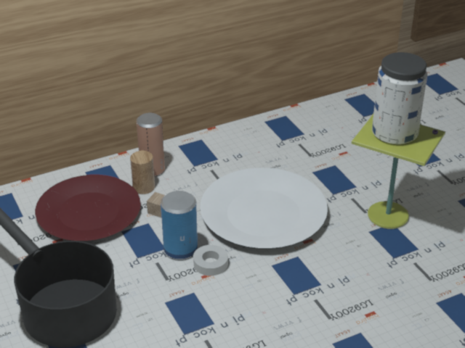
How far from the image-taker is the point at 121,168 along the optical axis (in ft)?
6.316

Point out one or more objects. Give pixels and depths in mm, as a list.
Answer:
- jar [399,98]: 1588 mm

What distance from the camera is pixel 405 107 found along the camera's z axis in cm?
160.0

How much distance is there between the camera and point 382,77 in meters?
1.591

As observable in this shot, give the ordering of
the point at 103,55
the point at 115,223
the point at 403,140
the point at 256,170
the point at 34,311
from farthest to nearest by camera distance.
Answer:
1. the point at 103,55
2. the point at 256,170
3. the point at 115,223
4. the point at 403,140
5. the point at 34,311

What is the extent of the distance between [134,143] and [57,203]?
1.802 feet

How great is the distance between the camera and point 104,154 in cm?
231.4

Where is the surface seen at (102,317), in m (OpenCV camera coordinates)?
(-0.222, 0.245, 1.519)

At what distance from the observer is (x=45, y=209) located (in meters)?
1.794

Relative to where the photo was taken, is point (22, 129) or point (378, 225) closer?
point (378, 225)

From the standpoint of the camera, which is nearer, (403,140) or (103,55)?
(403,140)

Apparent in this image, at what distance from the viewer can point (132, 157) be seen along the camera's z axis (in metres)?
1.821

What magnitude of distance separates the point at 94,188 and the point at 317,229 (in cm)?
47.7

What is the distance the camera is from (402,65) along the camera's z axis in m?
1.585

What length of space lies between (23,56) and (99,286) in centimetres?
67.9

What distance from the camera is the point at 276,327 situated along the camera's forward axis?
1556 mm

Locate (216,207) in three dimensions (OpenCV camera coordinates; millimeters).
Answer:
(-33, 68, 1801)

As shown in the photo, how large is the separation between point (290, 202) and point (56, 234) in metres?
0.475
